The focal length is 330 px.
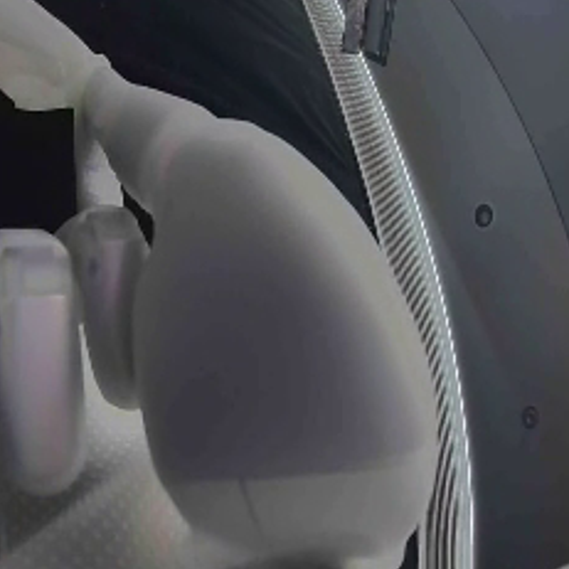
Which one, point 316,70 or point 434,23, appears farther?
point 316,70

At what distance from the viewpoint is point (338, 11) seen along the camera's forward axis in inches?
75.21

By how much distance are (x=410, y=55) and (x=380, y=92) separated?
0.761ft

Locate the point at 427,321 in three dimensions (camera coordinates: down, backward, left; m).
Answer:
(0.142, -1.441, -0.624)

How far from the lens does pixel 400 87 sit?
5.315ft

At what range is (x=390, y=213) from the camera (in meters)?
1.587

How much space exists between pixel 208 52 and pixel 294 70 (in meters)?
0.564

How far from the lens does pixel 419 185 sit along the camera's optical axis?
157.7 cm

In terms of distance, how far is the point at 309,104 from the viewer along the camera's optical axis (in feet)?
5.436

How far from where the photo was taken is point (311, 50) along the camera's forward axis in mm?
1890

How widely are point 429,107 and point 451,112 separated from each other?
0.121 meters

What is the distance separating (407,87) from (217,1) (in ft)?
3.515

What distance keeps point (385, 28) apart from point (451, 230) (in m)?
1.076

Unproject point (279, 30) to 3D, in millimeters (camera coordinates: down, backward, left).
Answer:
(-1178, -1741, -41)

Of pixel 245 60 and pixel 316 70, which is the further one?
pixel 316 70

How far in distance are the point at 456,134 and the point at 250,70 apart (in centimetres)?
100.9

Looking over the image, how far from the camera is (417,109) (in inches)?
61.48

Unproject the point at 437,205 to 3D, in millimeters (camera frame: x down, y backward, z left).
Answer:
(-258, -1517, -728)

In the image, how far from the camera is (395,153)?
5.317 feet

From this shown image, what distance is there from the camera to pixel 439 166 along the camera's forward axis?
59.19 inches
